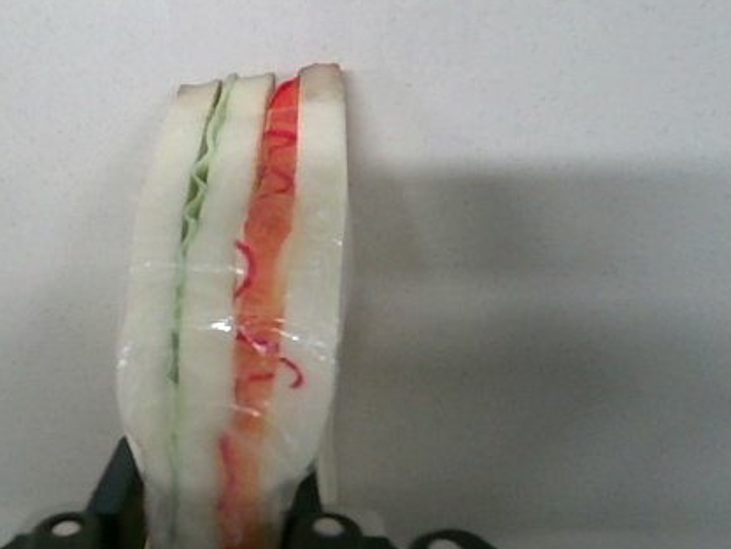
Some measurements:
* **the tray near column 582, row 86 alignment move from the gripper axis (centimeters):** 9.5 to the right / 9.3 up
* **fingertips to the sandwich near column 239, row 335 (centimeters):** 0.6 to the right / 4.1 up / 2.3 back
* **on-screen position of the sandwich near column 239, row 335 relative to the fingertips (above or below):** above
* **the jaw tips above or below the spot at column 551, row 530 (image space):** above
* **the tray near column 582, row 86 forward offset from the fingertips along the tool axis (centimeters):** 3.0
